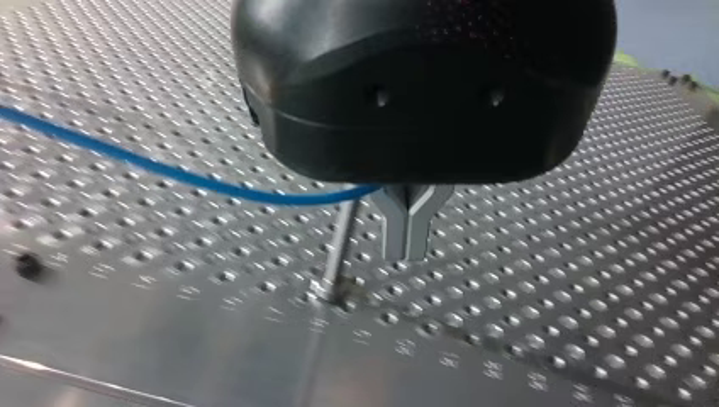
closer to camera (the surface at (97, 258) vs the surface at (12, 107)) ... The surface at (97, 258).
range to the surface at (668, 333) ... 273 mm.
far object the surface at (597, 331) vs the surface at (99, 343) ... The surface at (597, 331).
